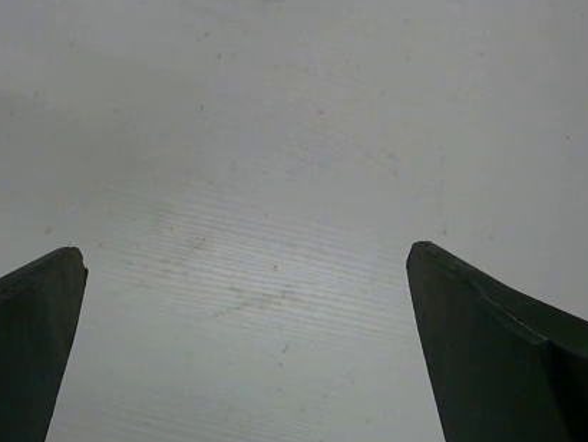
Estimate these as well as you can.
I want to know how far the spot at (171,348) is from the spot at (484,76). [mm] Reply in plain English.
My estimate is 320 mm.

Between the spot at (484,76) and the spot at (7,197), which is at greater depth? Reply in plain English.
The spot at (484,76) is the farther one.

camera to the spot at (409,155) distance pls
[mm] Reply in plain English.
Somewhere near 423 mm.

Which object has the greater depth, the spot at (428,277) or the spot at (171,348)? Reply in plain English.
the spot at (171,348)

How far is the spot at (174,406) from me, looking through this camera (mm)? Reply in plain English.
Around 340 mm.

